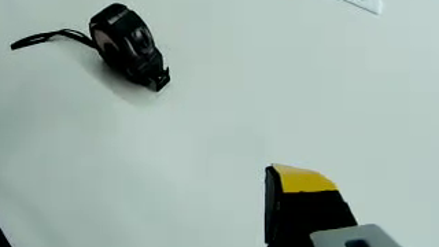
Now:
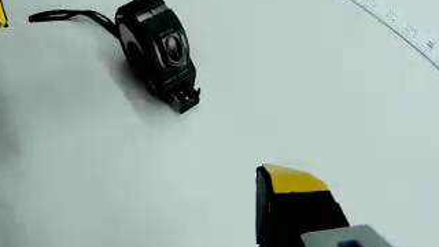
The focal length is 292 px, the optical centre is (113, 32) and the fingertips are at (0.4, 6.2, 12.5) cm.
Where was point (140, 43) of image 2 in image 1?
[114, 41]
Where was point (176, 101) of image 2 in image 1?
[152, 82]
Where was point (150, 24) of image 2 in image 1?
[119, 24]
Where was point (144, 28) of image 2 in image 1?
[115, 28]
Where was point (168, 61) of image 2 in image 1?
[139, 49]
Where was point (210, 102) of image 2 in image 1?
[180, 83]
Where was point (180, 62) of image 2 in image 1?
[148, 49]
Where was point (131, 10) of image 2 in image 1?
[101, 17]
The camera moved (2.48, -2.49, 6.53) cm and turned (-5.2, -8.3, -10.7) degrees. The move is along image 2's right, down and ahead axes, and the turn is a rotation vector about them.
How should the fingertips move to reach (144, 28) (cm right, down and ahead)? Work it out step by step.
Match in image 1: (115, 28)
Lens distortion: small
With the camera's turn undone = (115, 28) rotated by (5.2, 8.3, 10.7) degrees = (161, 6)
Disparity in y = 6 - 28 = -22 px
Pixels from centre = 6 - 32 = -26 px
Depth = (focal length · move down - pixels from centre · move ahead) / disparity = (292 · (-2.49) - (-26) · 6.53) / (-22) = (-727.08 - (-169.78)) / (-22) = -557.3 / (-22) = 25.3 cm
Right of the camera = (x - centre x) · depth / focal length = (144 - 113) · 25.3 / 292 = 2.7 cm
Down from the camera = (y - centre y) · depth / focal length = (28 - 32) · 25.3 / 292 = -0.3 cm
From the fingertips = (right, down, depth) - fingertips = (2.7, -0.3, 25.3) - (0.4, 6.2, 12.5) = (2.3, -6.5, 12.8) cm
If I closed now, would that point be between the fingertips? no
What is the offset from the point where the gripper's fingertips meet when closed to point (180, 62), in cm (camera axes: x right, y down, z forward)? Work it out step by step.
Match in image 1: (148, 49)
Lens distortion: small
With the camera's turn undone = (148, 49) rotated by (5.2, 8.3, 10.7) degrees = (190, 33)
Disparity in y = 33 - 62 = -29 px
Pixels from centre = 33 - 32 = 1 px
Depth = (focal length · move down - pixels from centre · move ahead) / disparity = (292 · (-2.49) - 1 · 6.53) / (-29) = (-727.08 - 6.53) / (-29) = -733.61 / (-29) = 25.3 cm
Right of the camera = (x - centre x) · depth / focal length = (180 - 113) · 25.3 / 292 = 5.8 cm
Down from the camera = (y - centre y) · depth / focal length = (62 - 32) · 25.3 / 292 = 2.6 cm
From the fingertips = (right, down, depth) - fingertips = (5.8, 2.6, 25.3) - (0.4, 6.2, 12.5) = (5.4, -3.6, 12.8) cm
If I closed now, would that point be between the fingertips? no
